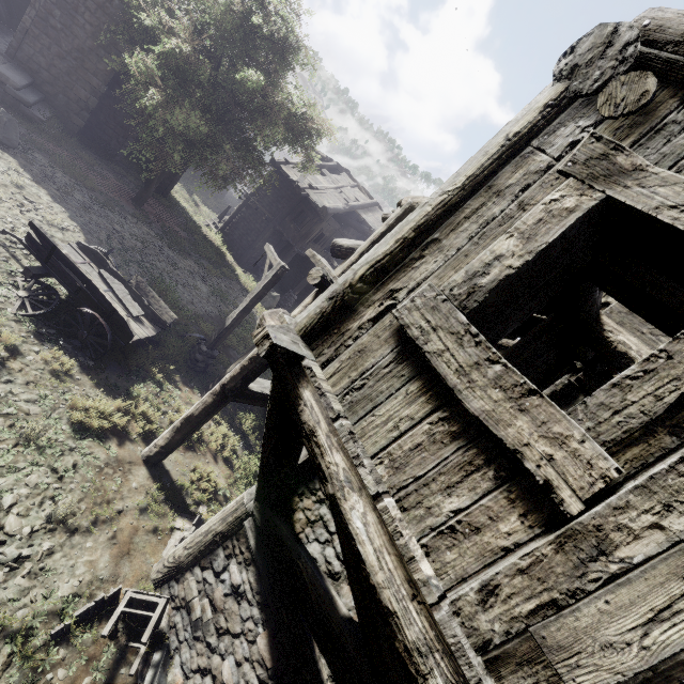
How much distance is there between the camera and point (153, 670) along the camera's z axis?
15.1 ft

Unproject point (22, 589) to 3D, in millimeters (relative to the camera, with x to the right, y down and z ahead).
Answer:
(-3986, 3092, 4273)

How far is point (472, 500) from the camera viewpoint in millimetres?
1675

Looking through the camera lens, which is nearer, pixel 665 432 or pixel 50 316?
pixel 665 432

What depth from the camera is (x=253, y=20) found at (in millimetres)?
11977

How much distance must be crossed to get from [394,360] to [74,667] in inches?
220

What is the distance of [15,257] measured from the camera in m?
8.18

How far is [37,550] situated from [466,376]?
6.18 meters

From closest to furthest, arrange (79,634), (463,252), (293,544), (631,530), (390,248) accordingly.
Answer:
1. (631,530)
2. (463,252)
3. (390,248)
4. (293,544)
5. (79,634)

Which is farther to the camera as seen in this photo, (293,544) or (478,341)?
(293,544)

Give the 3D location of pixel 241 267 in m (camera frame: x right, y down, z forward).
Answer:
(-6.83, -5.02, 23.12)

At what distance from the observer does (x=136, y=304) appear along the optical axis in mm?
9031

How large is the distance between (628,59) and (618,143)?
0.58 meters

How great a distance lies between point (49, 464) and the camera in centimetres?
554

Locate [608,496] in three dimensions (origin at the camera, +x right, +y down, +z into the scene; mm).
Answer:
(1115, 646, 1431)

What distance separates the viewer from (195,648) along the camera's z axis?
478cm

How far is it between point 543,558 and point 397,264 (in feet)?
5.79

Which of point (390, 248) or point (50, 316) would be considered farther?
point (50, 316)

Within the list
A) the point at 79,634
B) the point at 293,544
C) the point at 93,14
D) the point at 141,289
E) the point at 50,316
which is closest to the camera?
the point at 293,544

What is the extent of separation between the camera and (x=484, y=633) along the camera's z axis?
57.3 inches

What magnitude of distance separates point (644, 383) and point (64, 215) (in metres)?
15.0

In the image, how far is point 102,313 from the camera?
7.81 metres

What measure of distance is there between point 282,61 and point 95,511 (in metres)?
14.9
